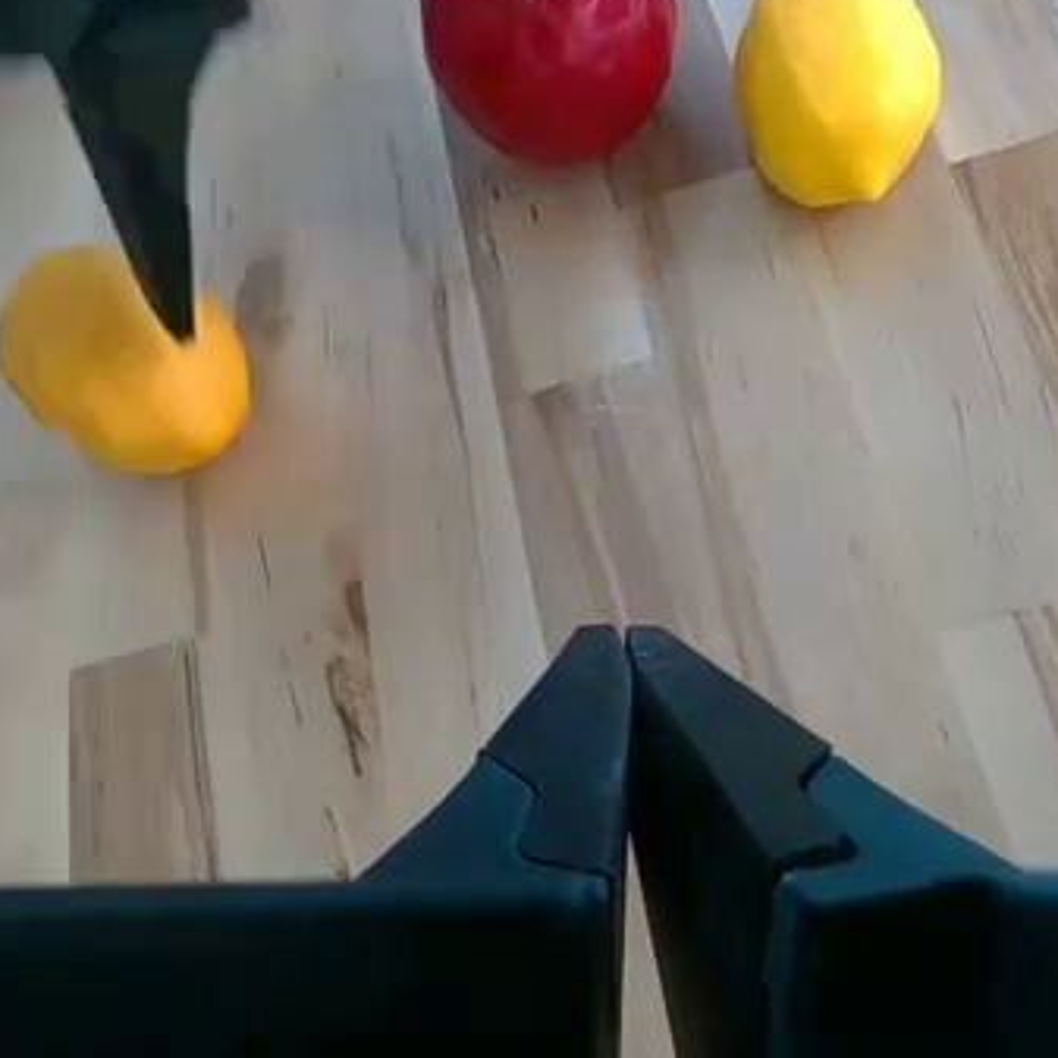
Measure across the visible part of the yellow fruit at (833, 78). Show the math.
Real size ≈ 4.8 cm
Endpoints: (736, 78), (940, 78)
Apparent size = 940 − 736 = 204 px
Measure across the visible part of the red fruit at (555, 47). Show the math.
Real size ≈ 6.2 cm
Endpoints: (428, 47), (673, 47)
Apparent size = 673 − 428 = 245 px
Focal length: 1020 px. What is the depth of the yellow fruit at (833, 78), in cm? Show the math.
Depth = focal length × real size ÷ apparent size = 1020 × 4.8 ÷ 204 = 24.0 cm
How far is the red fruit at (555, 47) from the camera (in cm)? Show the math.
Depth = focal length × real size ÷ apparent size = 1020 × 6.2 ÷ 245 = 25.8 cm
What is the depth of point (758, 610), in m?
0.24
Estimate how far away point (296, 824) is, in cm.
24.6
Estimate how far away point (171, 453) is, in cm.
26.3
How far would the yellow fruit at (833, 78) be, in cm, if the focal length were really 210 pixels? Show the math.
Depth = focal length × real size ÷ apparent size = 210 × 4.8 ÷ 204 = 4.9 cm
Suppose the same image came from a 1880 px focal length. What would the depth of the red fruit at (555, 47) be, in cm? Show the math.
Depth = focal length × real size ÷ apparent size = 1880 × 6.2 ÷ 245 = 47.6 cm
